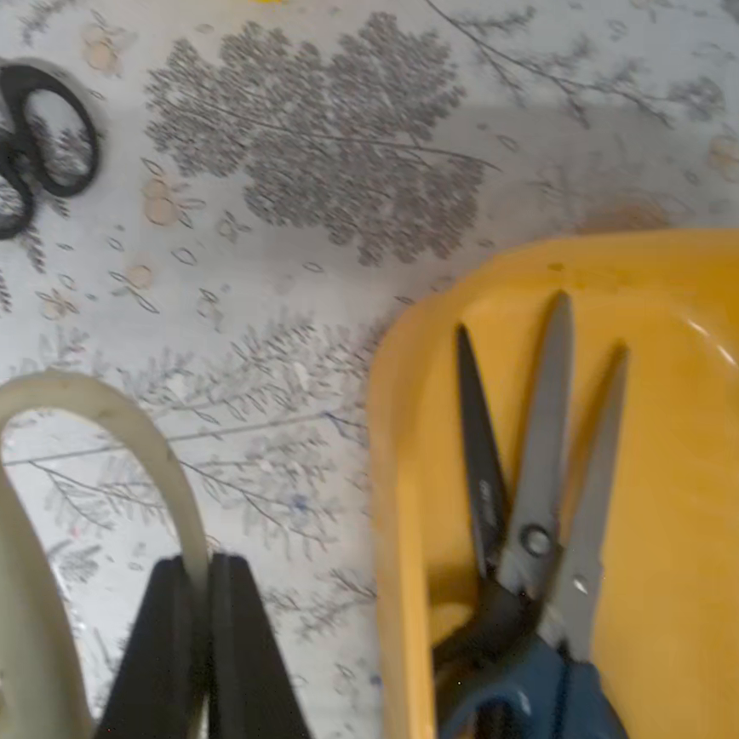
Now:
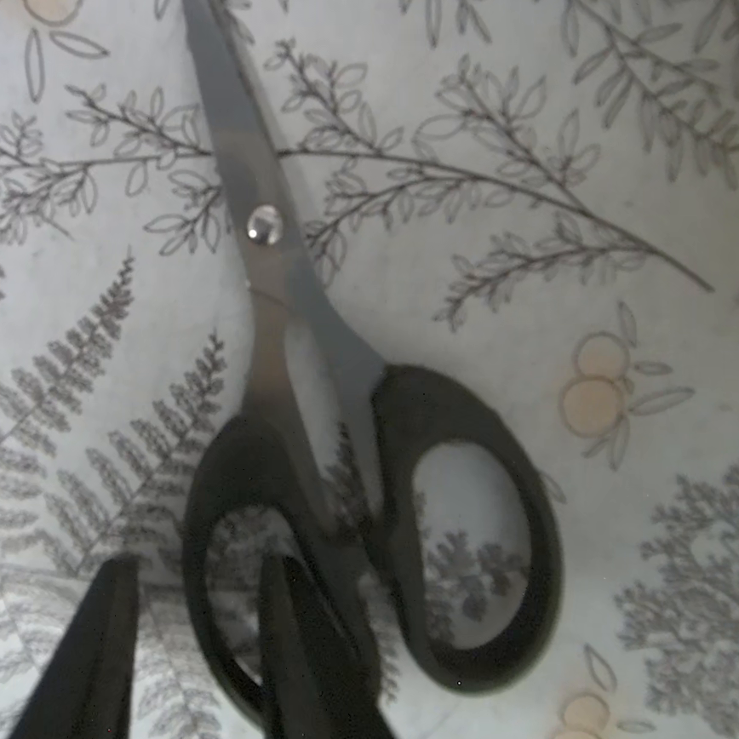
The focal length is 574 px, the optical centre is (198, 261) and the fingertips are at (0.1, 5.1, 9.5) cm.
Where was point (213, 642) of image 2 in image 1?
out of view
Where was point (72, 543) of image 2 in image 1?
out of view
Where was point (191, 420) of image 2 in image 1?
out of view
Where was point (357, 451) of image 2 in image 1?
[0, 107]
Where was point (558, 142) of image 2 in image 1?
out of view
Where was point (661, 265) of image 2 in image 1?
out of view
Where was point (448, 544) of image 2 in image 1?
[64, 136]
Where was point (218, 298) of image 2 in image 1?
out of view
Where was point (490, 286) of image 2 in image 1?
[37, 23]
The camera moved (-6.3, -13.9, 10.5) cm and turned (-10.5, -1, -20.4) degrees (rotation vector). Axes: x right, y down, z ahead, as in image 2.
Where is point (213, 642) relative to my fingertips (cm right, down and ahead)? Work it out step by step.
Same point in image 1: out of view, so can't triangulate
Depth by eye ~ 9.6 cm
Right of the camera ~ 0.2 cm
Down from the camera ~ 6.0 cm
From the fingertips = (right, down, depth) - fingertips = (0.2, 6.0, 9.6) - (0.1, 5.1, 9.5) = (0.1, 0.9, 0.1) cm
Between the fingers? yes
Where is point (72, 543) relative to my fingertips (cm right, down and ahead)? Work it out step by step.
Same point in image 1: out of view, so can't triangulate
Depth by eye ~ 9.6 cm
Right of the camera ~ -2.1 cm
Down from the camera ~ 4.4 cm
From the fingertips = (right, down, depth) - fingertips = (-2.1, 4.4, 9.6) - (0.1, 5.1, 9.5) = (-2.2, -0.7, 0.1) cm
Between the fingers? maybe
